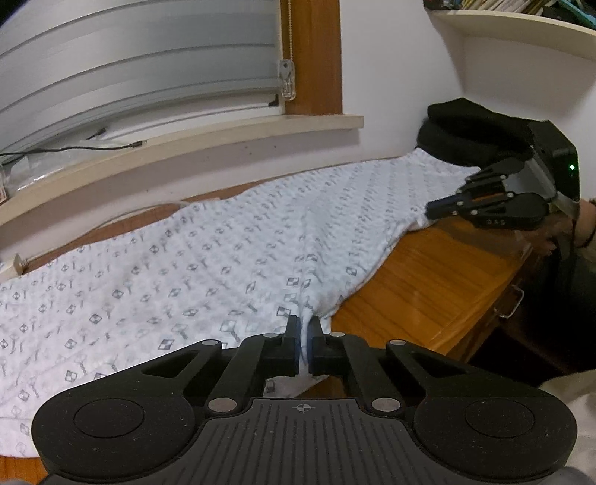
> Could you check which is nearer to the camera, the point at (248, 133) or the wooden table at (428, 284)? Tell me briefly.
The nearer one is the wooden table at (428, 284).
